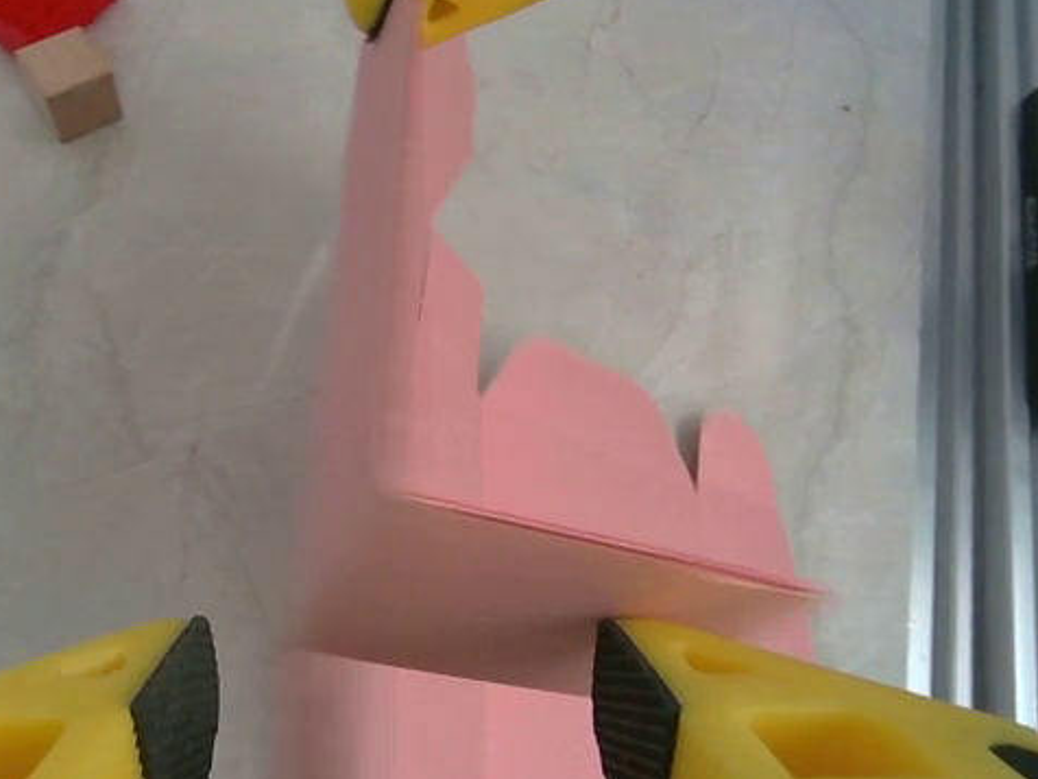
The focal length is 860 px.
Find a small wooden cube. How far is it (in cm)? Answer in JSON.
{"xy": [68, 70], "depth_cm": 35.3}
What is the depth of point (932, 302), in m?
0.395
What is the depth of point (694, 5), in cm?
46.1
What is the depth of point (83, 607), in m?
0.292
